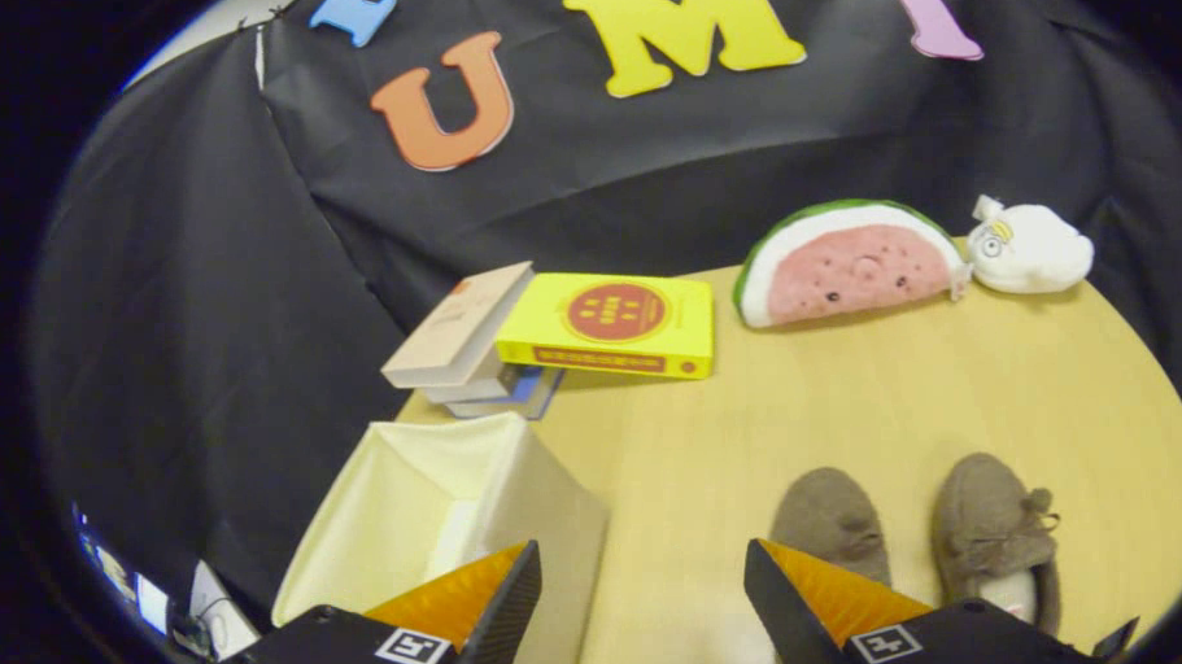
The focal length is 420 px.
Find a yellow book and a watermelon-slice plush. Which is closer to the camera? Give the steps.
Yellow book: at (593, 323), depth ≈ 51.7 cm
Watermelon-slice plush: at (858, 254), depth ≈ 44.0 cm
Compare the depths: 44.0 < 51.7
Closer: watermelon-slice plush
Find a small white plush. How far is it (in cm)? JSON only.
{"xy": [1002, 252], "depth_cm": 38.7}
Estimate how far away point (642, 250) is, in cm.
80.4
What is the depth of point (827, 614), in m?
0.083
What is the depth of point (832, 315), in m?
0.522
